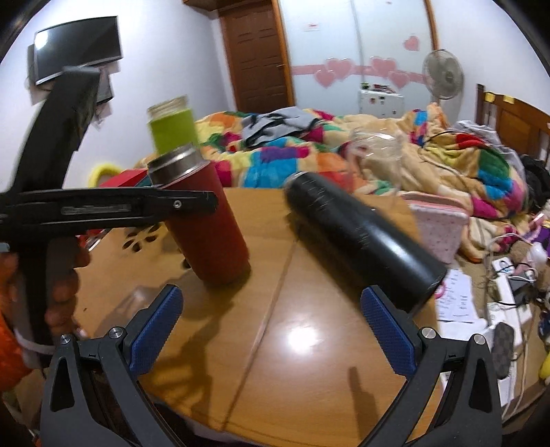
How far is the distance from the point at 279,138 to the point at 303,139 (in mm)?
90

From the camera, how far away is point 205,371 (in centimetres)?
13.8

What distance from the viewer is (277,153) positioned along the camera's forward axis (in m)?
0.558

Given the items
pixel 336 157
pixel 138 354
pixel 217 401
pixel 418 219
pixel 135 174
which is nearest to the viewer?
pixel 138 354

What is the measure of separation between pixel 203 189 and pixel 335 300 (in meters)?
0.148

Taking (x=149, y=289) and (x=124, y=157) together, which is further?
(x=124, y=157)

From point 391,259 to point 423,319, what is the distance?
3.19 inches

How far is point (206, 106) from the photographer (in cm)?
209.5

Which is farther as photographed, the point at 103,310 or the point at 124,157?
the point at 124,157

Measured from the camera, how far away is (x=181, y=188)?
14.2 cm

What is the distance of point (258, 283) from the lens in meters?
0.207

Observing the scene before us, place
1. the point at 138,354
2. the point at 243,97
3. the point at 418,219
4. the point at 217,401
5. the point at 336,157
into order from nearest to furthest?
the point at 138,354 → the point at 217,401 → the point at 418,219 → the point at 336,157 → the point at 243,97

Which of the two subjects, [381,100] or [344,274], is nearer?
[344,274]

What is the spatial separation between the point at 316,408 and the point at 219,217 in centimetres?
16.7

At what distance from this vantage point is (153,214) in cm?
10.8

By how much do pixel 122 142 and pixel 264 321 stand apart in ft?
5.384

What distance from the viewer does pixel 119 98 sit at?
1044mm

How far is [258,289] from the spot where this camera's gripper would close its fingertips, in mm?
77

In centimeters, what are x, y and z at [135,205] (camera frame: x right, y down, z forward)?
(-6.6, -1.1, 9.0)

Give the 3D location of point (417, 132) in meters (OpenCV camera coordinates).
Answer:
(0.605, -0.395, 0.655)

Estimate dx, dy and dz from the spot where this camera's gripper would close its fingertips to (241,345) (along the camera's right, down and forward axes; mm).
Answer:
(-25, 60, 27)

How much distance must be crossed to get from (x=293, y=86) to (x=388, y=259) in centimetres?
216.4

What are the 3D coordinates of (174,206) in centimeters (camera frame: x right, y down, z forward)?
(-6.0, -1.4, 12.4)

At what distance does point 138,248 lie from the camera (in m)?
0.281

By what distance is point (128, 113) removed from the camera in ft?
3.840

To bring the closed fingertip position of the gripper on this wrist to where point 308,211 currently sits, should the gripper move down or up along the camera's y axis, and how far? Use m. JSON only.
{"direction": "up", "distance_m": 0.054}

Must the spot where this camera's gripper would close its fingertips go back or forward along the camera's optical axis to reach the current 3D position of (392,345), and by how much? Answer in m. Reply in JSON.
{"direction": "back", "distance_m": 0.057}
